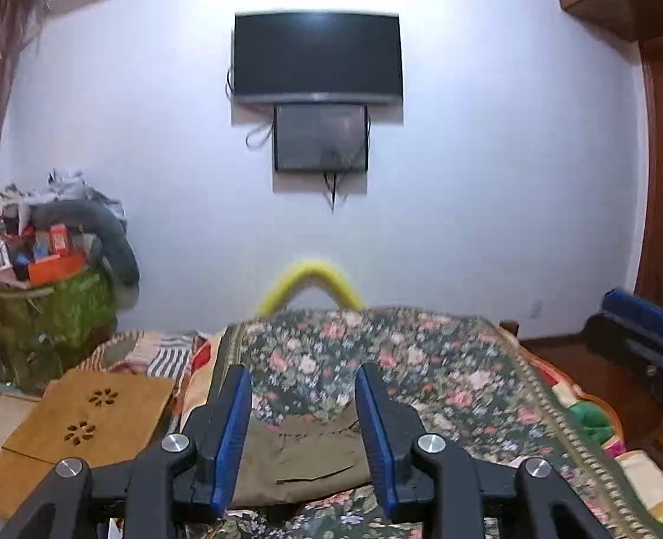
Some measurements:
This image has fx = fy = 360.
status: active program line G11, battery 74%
Input: Depth of the surface at column 519, row 158 from the viewer? No need to be exact. Answer in a sentence.
Output: Judging by eye, the surface at column 519, row 158 is 5 ft from the camera.
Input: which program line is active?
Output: G11
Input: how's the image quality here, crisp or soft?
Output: A bit soft
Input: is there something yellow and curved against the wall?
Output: Yes, a yellow arch
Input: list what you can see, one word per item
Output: Screens, wall, cables, cloth, garment, gripper, clutter
Input: distance camera the wooden lap desk at pixel column 89, row 428
No need to be exact. Answer in a sentence.
Output: The wooden lap desk at pixel column 89, row 428 has a depth from the camera of 2 ft.
Input: how far away is the dark television at pixel column 316, row 57 from the camera in this shot
No need to be exact. Answer in a sentence.
Output: Relative to the camera, the dark television at pixel column 316, row 57 sits at a depth of 5 ft.
